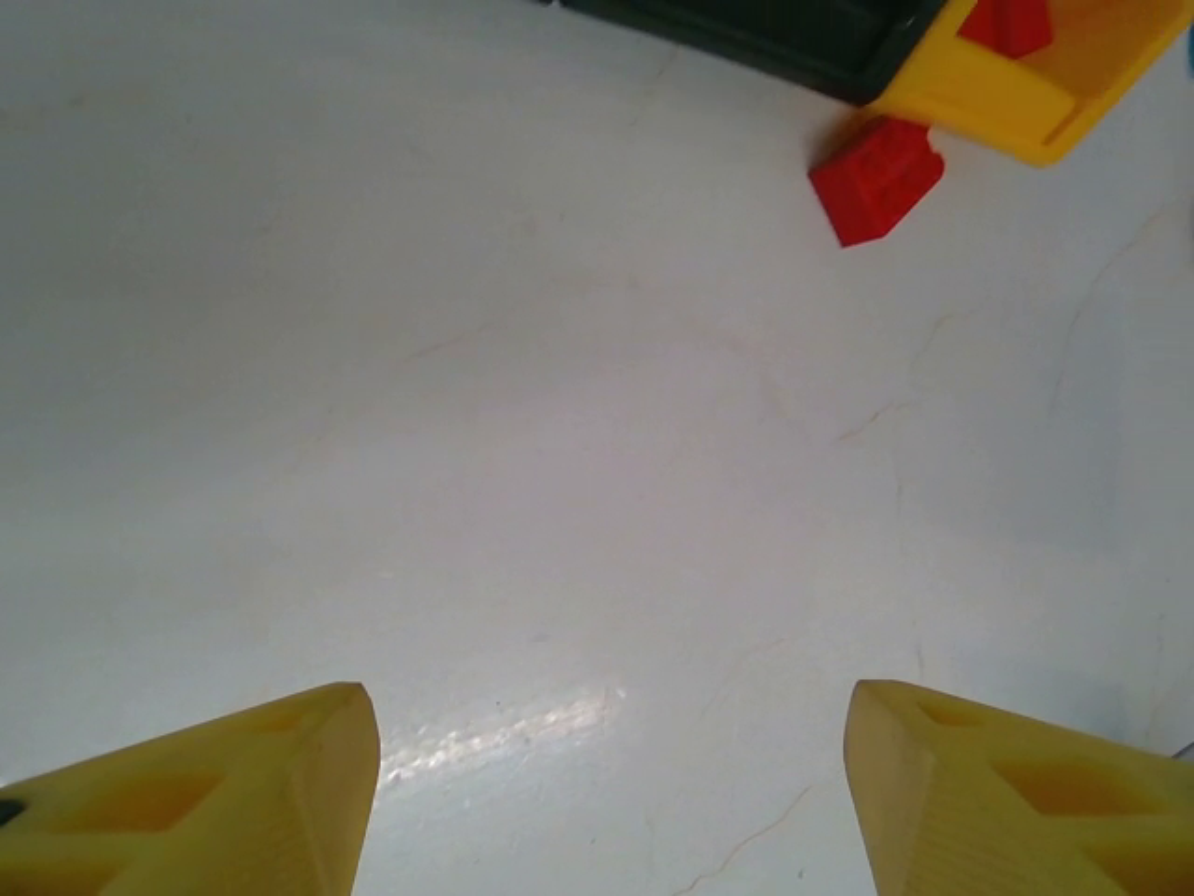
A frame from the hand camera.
Question: Tell me how wide the small red plastic brick at (877, 182) is.
[A] 5.4 centimeters [B] 2.2 centimeters [C] 3.5 centimeters
Answer: [C] 3.5 centimeters

Question: the yellow plastic bin at (991, 94) vs the white table at (467, 411), which is further away
[A] the yellow plastic bin [B] the white table
Answer: [A] the yellow plastic bin

Question: Compute the real length of the small red plastic brick at (877, 182).
[A] 7.2 centimeters [B] 5.0 centimeters
Answer: [B] 5.0 centimeters

